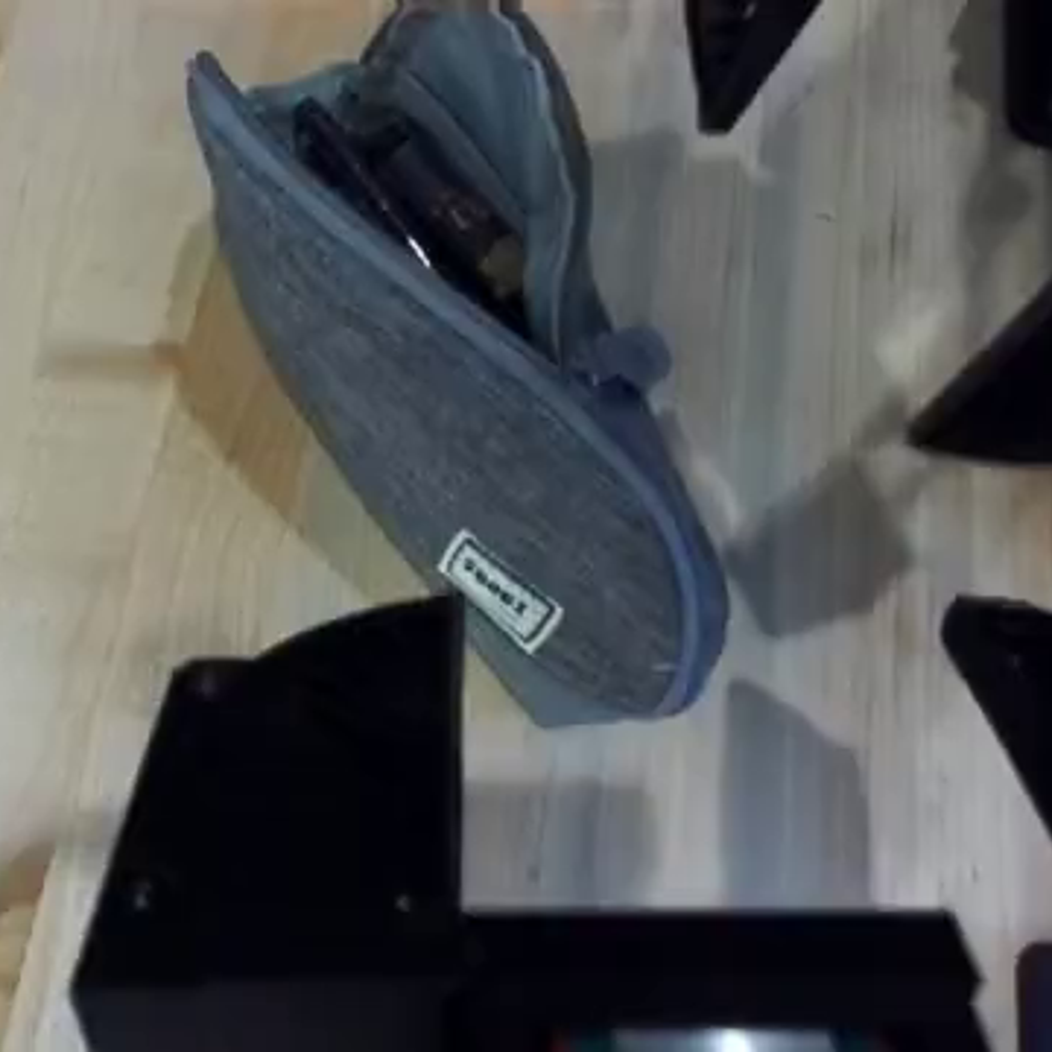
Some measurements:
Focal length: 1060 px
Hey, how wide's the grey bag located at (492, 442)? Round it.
9 centimetres

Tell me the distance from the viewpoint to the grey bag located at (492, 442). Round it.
27 centimetres

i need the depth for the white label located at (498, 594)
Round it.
30 centimetres

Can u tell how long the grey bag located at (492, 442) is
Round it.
23 centimetres

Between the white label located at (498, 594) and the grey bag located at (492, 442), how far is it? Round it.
5 centimetres

